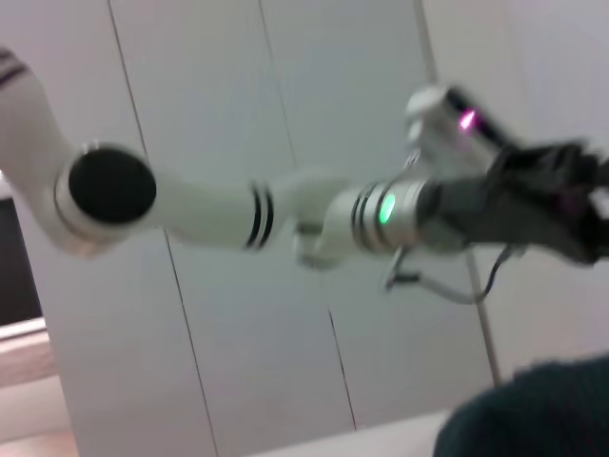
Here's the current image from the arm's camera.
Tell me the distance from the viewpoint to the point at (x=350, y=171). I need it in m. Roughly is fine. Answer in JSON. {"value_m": 1.35}
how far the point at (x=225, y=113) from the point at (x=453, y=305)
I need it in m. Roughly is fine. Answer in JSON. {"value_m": 0.70}
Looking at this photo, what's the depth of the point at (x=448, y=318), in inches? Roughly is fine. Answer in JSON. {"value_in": 54}
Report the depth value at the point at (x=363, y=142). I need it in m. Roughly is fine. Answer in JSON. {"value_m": 1.34}
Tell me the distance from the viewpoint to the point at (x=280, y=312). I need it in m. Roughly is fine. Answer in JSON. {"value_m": 1.39}
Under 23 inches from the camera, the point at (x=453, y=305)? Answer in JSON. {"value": false}
